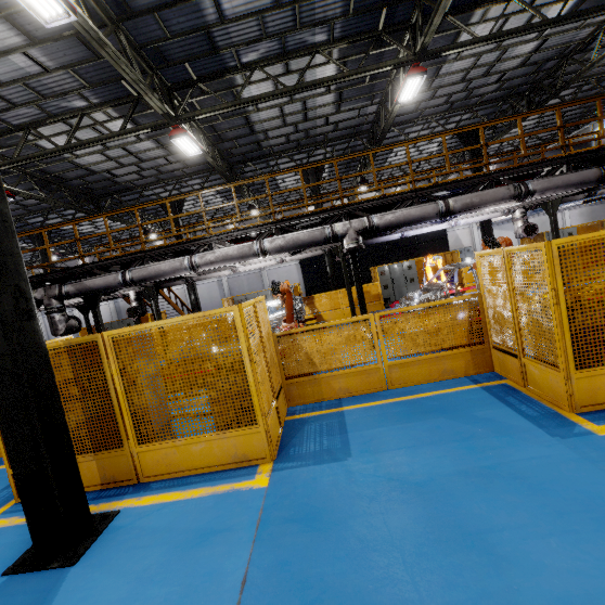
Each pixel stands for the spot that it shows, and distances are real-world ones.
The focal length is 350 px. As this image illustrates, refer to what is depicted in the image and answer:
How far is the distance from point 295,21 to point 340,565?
11.7m

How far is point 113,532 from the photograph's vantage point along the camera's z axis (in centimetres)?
389

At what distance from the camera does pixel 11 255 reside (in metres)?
3.71

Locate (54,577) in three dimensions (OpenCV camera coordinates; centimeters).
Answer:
(-248, 275, 336)

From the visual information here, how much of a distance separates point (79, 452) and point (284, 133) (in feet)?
50.4

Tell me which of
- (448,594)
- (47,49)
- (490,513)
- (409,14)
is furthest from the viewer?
(409,14)

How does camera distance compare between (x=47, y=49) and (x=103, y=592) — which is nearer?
(x=103, y=592)

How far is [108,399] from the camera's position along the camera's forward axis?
488cm

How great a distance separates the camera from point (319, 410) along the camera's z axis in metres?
6.34

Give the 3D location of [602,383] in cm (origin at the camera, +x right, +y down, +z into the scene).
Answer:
(383, 104, 454)

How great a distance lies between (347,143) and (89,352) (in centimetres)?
1817

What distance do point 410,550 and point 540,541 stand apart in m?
1.01

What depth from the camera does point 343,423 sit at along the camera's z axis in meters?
5.60

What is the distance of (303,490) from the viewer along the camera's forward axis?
401 centimetres

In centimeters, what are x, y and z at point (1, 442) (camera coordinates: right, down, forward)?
(-446, 208, 497)

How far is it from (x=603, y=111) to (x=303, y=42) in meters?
24.3

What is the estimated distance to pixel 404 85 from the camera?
11.0 m

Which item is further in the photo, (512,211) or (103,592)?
(512,211)

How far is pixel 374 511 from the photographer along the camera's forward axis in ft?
11.3

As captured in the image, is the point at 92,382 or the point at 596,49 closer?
the point at 92,382

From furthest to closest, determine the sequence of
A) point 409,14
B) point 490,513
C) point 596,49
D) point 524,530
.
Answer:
point 596,49
point 409,14
point 490,513
point 524,530

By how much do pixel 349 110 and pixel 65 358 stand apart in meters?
14.8

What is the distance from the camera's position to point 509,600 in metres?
2.37
